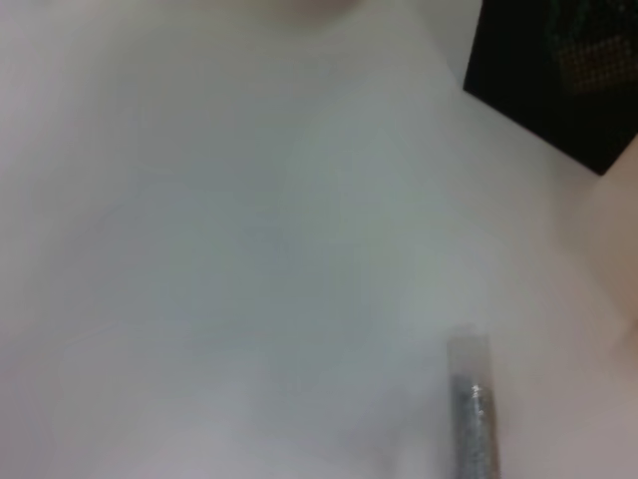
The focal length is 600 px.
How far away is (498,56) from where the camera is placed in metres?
0.240

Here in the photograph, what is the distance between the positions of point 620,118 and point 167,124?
18.9 cm

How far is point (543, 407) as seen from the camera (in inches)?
8.92

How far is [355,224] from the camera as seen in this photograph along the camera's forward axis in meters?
0.256

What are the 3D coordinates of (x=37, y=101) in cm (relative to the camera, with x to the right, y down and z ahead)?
(-13.6, -6.6, 28.8)

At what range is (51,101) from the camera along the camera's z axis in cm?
28.7

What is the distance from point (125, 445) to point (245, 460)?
48 mm

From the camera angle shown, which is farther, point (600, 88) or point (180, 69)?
point (180, 69)

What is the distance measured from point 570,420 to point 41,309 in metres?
0.215

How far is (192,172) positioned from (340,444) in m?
0.132

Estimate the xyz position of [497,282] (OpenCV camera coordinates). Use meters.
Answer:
(0.069, 0.017, 0.243)

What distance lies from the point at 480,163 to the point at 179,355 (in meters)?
0.149

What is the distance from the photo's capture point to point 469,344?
0.236 m

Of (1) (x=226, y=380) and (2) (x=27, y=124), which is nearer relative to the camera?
(1) (x=226, y=380)

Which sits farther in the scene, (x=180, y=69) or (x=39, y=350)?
(x=180, y=69)

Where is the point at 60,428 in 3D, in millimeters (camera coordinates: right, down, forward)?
(-104, 74, 239)

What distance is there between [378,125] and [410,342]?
0.098 m

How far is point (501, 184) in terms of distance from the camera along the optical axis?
0.256 metres

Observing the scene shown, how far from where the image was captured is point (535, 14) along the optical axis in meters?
0.213

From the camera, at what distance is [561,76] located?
227 millimetres

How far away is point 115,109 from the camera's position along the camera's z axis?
28.3cm
